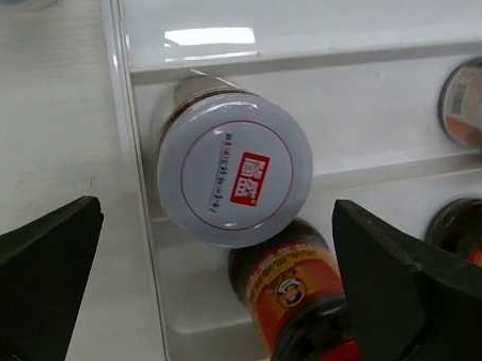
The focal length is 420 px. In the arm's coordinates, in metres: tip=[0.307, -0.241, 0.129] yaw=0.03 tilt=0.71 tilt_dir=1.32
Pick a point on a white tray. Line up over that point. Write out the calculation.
White tray: pixel (340, 10)
Spot straight below the gripper: (208, 198)
Error right in the image ≈ 0.097 m
Error up in the image ≈ 0.084 m
Image right, in the arm's axes = (cos(yaw), sin(yaw)) = (cos(0.03), sin(0.03)) = (1.000, 0.030)
Image up, in the arm's axes = (-sin(yaw), cos(yaw)) = (-0.030, 1.000)
Move = error right × image right + error up × image up = 0.097 × (1.000, 0.030) + 0.084 × (-0.030, 1.000) = (0.094, 0.087) m
Goal = tip + move = (0.307, -0.241) + (0.094, 0.087) = (0.401, -0.154) m
Length of the move = √(0.094² + 0.087²) = 0.128 m
Already lined up (within 0.02 m)? 0.128 ≥ 0.02, so no
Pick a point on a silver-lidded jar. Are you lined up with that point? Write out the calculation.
Silver-lidded jar: pixel (233, 156)
Spot straight below the gripper: (208, 198)
Error right in the image ≈ 0.009 m
Error up in the image ≈ 0.016 m
Image right, in the arm's axes = (cos(yaw), sin(yaw)) = (cos(0.03), sin(0.03)) = (1.000, 0.030)
Image up, in the arm's axes = (-sin(yaw), cos(yaw)) = (-0.030, 1.000)
Move = error right × image right + error up × image up = 0.009 × (1.000, 0.030) + 0.016 × (-0.030, 1.000) = (0.009, 0.016) m
Goal = tip + move = (0.307, -0.241) + (0.009, 0.016) = (0.316, -0.225) m
Length of the move = √(0.009² + 0.016²) = 0.018 m
Lined up (within 0.02 m)? 0.018 < 0.02, so yes
